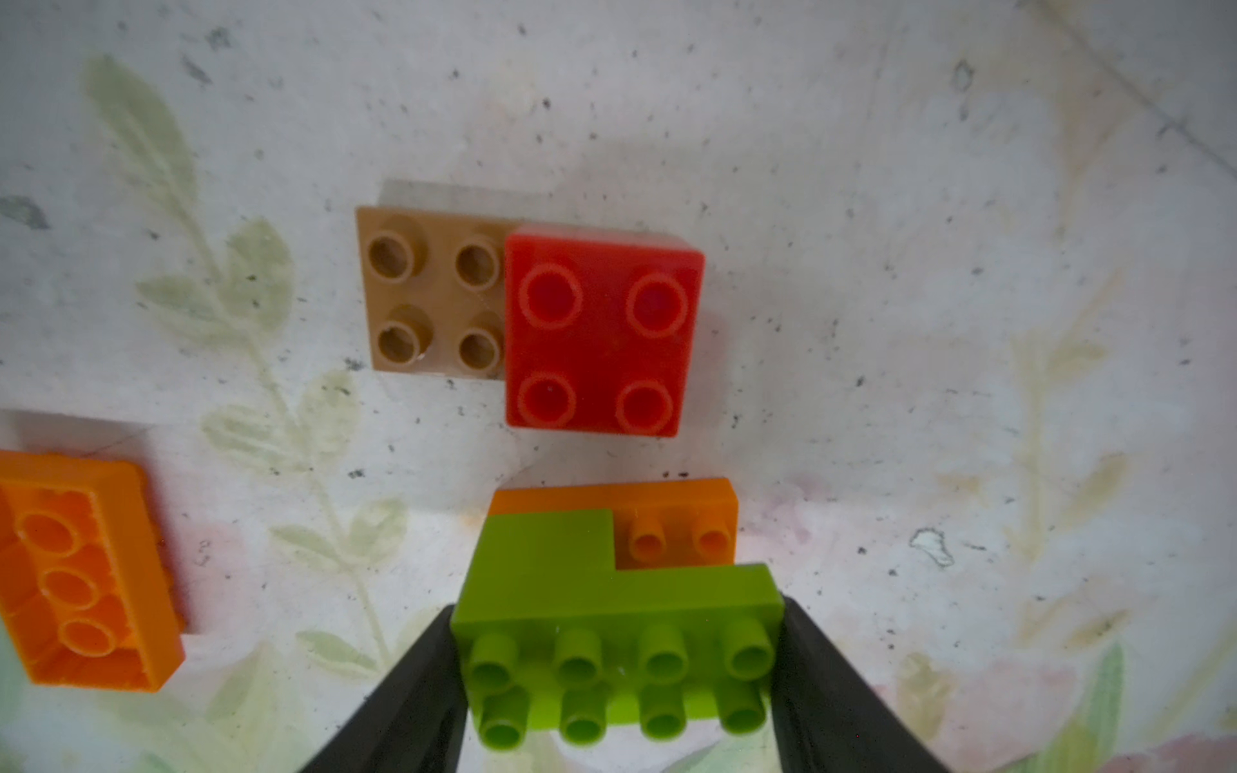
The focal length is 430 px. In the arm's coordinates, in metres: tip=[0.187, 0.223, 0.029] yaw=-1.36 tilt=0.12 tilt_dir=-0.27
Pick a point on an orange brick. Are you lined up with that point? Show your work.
Orange brick: pixel (100, 581)
Spot straight below the gripper: (615, 625)
Offset right in the image ≈ -0.127 m
Offset up in the image ≈ -0.001 m
Image right, in the arm's axes = (cos(yaw), sin(yaw)) = (cos(-1.36), sin(-1.36)) = (0.209, -0.978)
Image up, in the arm's axes = (-sin(yaw), cos(yaw)) = (0.978, 0.209)
Move = offset right × image right + offset up × image up = -0.127 × (0.209, -0.978) + (-0.001) × (0.978, 0.209) = (-0.028, 0.124) m
New position = tip + move = (0.187, 0.223) + (-0.028, 0.124) = (0.159, 0.347) m
Distance to move = √((-0.028)² + 0.124²) = 0.127 m
Lined up (within 0.02 m)? 0.127 ≥ 0.02, so no
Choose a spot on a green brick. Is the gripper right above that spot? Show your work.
Green brick: pixel (590, 645)
Spot straight below the gripper: (615, 625)
Offset right in the image ≈ -0.005 m
Offset up in the image ≈ 0.008 m (measured parallel to the ground, though from here the point appears below the landing spot)
Image right, in the arm's axes = (cos(yaw), sin(yaw)) = (cos(-1.36), sin(-1.36)) = (0.209, -0.978)
Image up, in the arm's axes = (-sin(yaw), cos(yaw)) = (0.978, 0.209)
Move = offset right × image right + offset up × image up = -0.005 × (0.209, -0.978) + 0.008 × (0.978, 0.209) = (0.007, 0.007) m
New position = tip + move = (0.187, 0.223) + (0.007, 0.007) = (0.194, 0.230) m
Distance to move = √(0.007² + 0.007²) = 0.010 m
Lined up (within 0.02 m)? 0.010 < 0.02, so yes
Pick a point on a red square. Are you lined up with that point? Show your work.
Red square: pixel (603, 291)
Spot straight below the gripper: (615, 625)
Offset right in the image ≈ -0.003 m
Offset up in the image ≈ 0.069 m
Image right, in the arm's axes = (cos(yaw), sin(yaw)) = (cos(-1.36), sin(-1.36)) = (0.209, -0.978)
Image up, in the arm's axes = (-sin(yaw), cos(yaw)) = (0.978, 0.209)
Move = offset right × image right + offset up × image up = -0.003 × (0.209, -0.978) + 0.069 × (0.978, 0.209) = (0.067, 0.017) m
New position = tip + move = (0.187, 0.223) + (0.067, 0.017) = (0.254, 0.240) m
Distance to move = √(0.067² + 0.017²) = 0.069 m
Lined up (within 0.02 m)? 0.069 ≥ 0.02, so no
